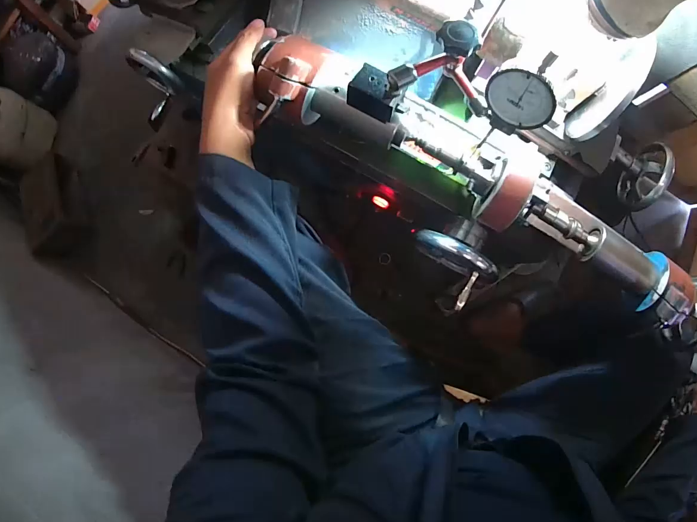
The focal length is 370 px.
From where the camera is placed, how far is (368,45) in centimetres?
45.9

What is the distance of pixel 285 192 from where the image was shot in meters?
0.376

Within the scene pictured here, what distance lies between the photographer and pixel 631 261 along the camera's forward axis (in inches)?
12.22

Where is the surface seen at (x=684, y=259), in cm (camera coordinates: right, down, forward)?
(127.8, 1.0, 97.8)

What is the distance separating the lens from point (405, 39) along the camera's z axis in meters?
0.424

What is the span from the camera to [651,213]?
1.071 metres

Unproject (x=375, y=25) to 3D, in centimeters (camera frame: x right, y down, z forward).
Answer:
(1.9, -31.6, 42.3)

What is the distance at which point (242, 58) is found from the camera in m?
0.306

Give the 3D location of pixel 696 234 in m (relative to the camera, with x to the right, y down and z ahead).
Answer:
(1.318, -0.092, 0.939)

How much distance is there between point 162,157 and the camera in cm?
98.1

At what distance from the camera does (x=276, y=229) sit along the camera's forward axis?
0.356 m

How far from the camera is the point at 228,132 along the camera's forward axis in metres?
0.318
